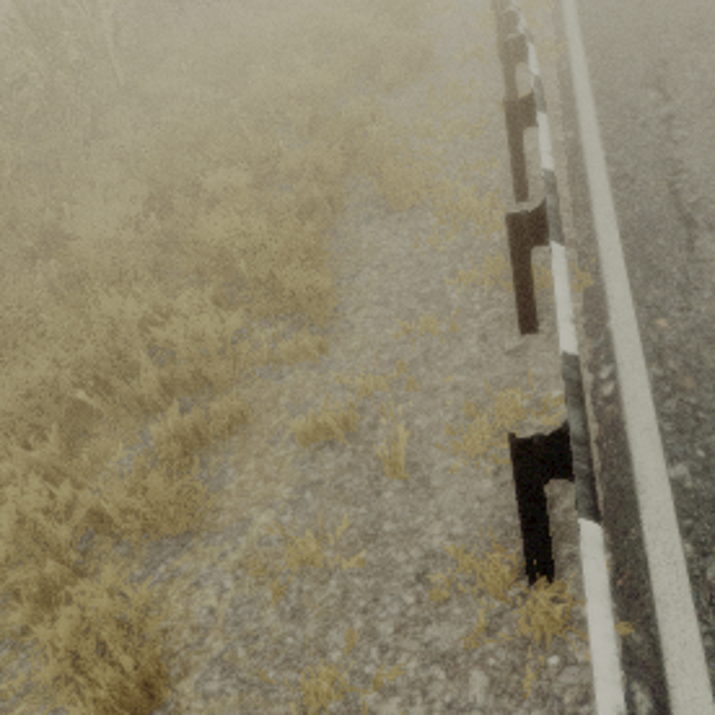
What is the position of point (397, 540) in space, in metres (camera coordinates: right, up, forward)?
(0.24, -0.96, 4.60)

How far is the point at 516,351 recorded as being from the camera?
561 cm

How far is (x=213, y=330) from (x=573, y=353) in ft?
8.71

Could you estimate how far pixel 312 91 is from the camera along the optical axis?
10365mm

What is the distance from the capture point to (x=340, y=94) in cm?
1050

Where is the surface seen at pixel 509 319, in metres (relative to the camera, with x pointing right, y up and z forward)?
(1.11, 0.29, 5.90)

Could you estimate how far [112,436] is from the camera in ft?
19.4

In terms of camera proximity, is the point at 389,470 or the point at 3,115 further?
the point at 3,115

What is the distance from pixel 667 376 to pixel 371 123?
5.39 metres

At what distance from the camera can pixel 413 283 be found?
6570mm

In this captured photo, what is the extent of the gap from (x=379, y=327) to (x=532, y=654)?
113 inches

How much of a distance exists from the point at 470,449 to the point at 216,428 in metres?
1.66

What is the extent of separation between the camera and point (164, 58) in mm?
12563

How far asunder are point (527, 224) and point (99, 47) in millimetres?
9090

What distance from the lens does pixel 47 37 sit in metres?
10.5

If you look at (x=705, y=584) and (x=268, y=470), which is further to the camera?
(x=268, y=470)

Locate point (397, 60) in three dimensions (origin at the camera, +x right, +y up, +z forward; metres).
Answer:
(0.56, 3.97, 10.63)

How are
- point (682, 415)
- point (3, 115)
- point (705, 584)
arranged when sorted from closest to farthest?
point (705, 584)
point (682, 415)
point (3, 115)

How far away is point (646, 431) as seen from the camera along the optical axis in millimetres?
4579

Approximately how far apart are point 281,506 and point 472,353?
66.3 inches

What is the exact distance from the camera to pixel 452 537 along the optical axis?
4.52m

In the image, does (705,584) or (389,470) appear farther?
(389,470)

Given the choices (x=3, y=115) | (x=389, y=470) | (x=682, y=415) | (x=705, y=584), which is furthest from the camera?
(x=3, y=115)
